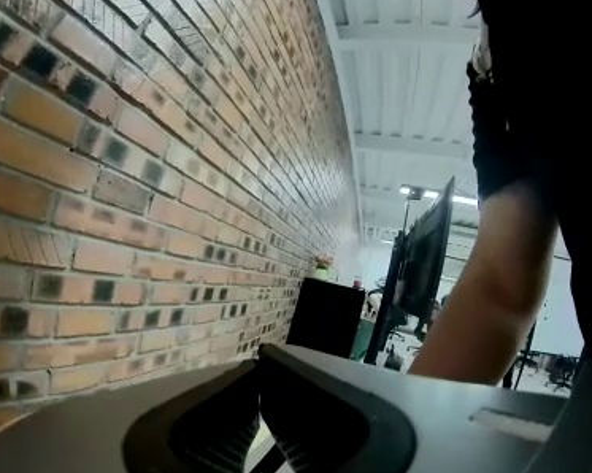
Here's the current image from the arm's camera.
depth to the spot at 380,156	138.1 in
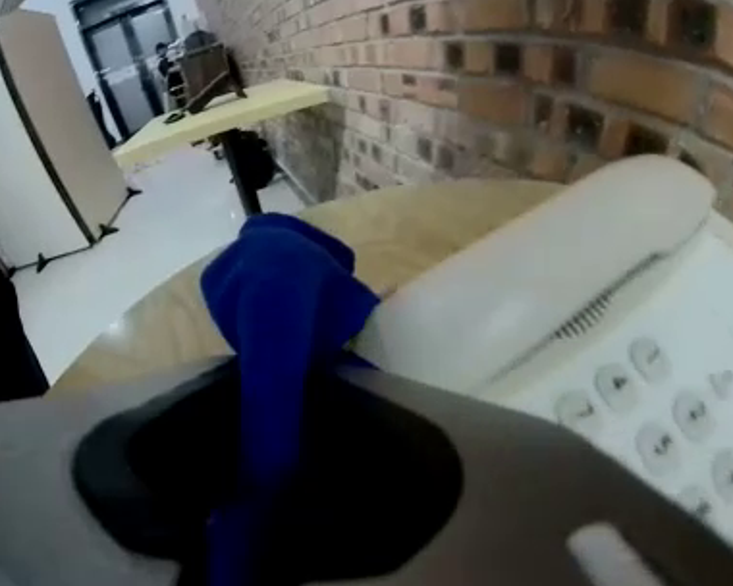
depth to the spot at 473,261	5.0 in
